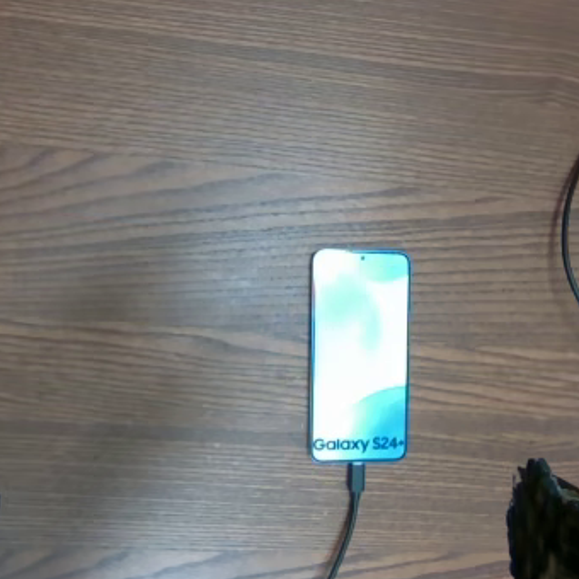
Lining my fingers up with the phone at pixel x=356, y=276 takes a sideways move of 0.07 m to the right.
Counting only the direction the gripper points, the phone at pixel x=356, y=276 is ahead of the jaw tips by 0.31 m.
